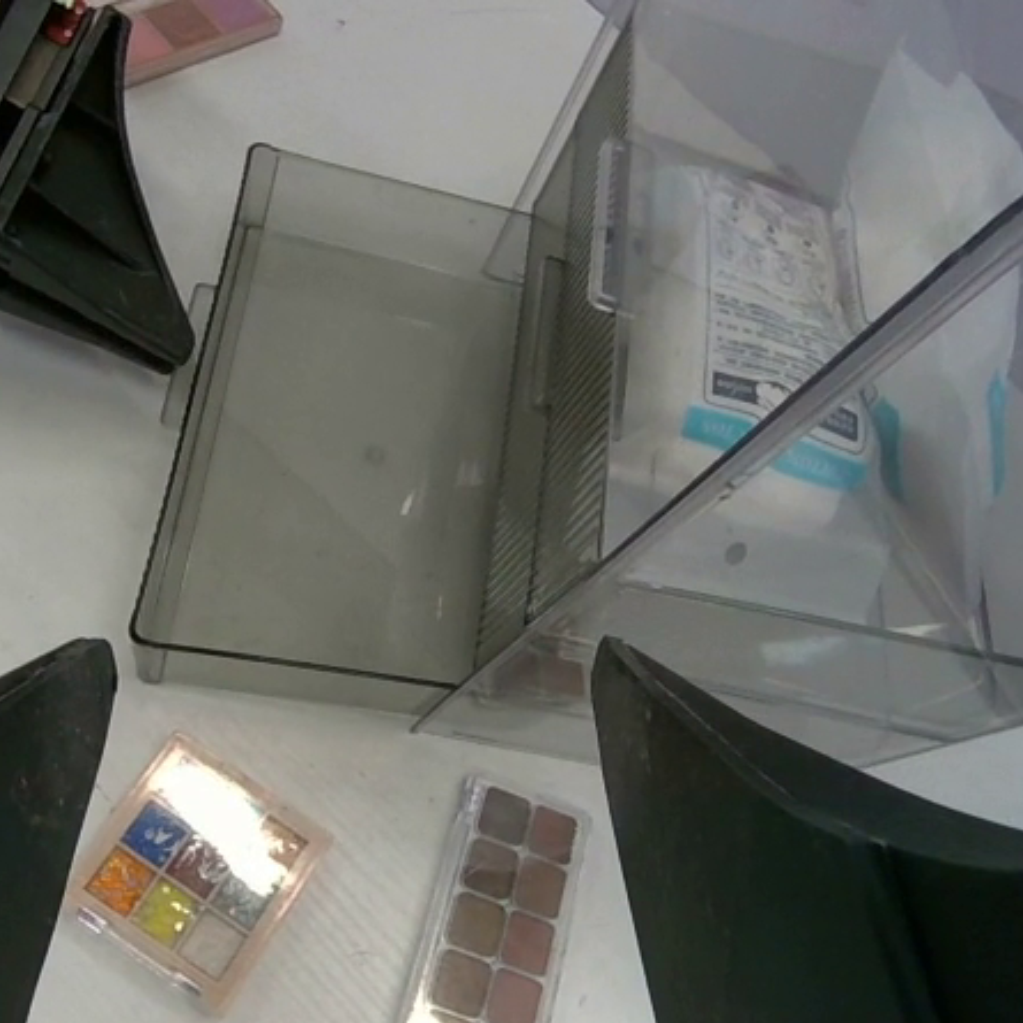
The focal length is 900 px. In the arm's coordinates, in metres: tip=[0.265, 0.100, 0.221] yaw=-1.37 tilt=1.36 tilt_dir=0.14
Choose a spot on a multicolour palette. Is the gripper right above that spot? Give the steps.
Multicolour palette: pixel (198, 872)
Spot straight below the gripper: (230, 853)
Offset right in the picture ~ -0.011 m
Offset up in the picture ~ -0.007 m
Picture right, in the arm's axes = (cos(yaw), sin(yaw)) = (cos(-1.37), sin(-1.37)) = (0.199, -0.980)
Picture up, in the arm's axes = (-sin(yaw), cos(yaw)) = (0.980, 0.199)
Move = offset right * picture right + offset up * picture up = -0.011 * (0.199, -0.980) + (-0.007) * (0.980, 0.199) = (-0.009, 0.009) m
Goal = tip + move = (0.265, 0.100) + (-0.009, 0.009) = (0.256, 0.109) m
Length of the move = sqrt((-0.009)**2 + 0.009**2) = 0.013 m
Lined up (within 0.02 m)? 0.013 < 0.02, so yes
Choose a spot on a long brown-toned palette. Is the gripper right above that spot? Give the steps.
Long brown-toned palette: pixel (493, 943)
Spot straight below the gripper: (230, 853)
Offset right in the picture ~ 0.098 m
Offset up in the picture ~ -0.028 m
Picture right, in the arm's axes = (cos(yaw), sin(yaw)) = (cos(-1.37), sin(-1.37)) = (0.199, -0.980)
Picture up, in the arm's axes = (-sin(yaw), cos(yaw)) = (0.980, 0.199)
Move = offset right * picture right + offset up * picture up = 0.098 * (0.199, -0.980) + (-0.028) * (0.980, 0.199) = (-0.008, -0.102) m
Goal = tip + move = (0.265, 0.100) + (-0.008, -0.102) = (0.257, -0.002) m
Length of the move = sqrt((-0.008)**2 + (-0.102)**2) = 0.102 m
Lined up (within 0.02 m)? 0.102 >= 0.02, so no
